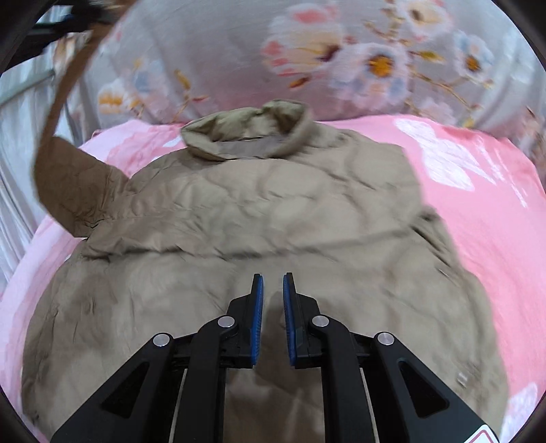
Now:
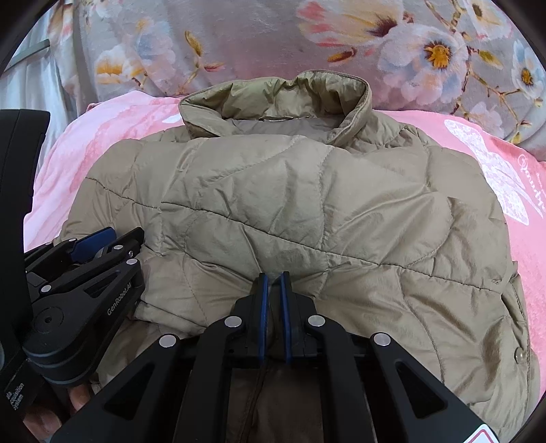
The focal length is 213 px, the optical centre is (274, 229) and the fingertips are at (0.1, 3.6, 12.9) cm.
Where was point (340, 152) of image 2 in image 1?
[276, 162]
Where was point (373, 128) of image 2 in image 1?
[318, 136]
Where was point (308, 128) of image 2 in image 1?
[273, 143]
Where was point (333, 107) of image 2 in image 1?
[288, 126]
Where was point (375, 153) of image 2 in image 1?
[317, 155]
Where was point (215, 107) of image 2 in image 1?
[206, 133]
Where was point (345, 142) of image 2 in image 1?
[291, 151]
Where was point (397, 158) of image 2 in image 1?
[331, 156]
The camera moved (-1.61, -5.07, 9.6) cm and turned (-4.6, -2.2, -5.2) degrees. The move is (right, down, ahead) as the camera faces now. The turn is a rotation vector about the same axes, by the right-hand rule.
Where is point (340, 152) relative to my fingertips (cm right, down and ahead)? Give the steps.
Match in image 1: (276, 162)
Lens distortion: too large to triangulate
Estimated depth ≈ 12.9 cm
Right of the camera ≈ 4.3 cm
Down from the camera ≈ -5.1 cm
From the fingertips = (right, down, depth) − fingertips = (4.3, -5.1, 12.9) − (0.1, 3.6, 12.9) = (4.2, -8.7, 0.0) cm
Between the fingers? no
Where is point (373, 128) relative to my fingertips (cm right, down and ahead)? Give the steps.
Match in image 1: (318, 136)
Lens distortion: too large to triangulate
Estimated depth ≈ 20.3 cm
Right of the camera ≈ 11.2 cm
Down from the camera ≈ -11.5 cm
From the fingertips = (right, down, depth) − fingertips = (11.2, -11.5, 20.3) − (0.1, 3.6, 12.9) = (11.1, -15.1, 7.4) cm
Between the fingers? no
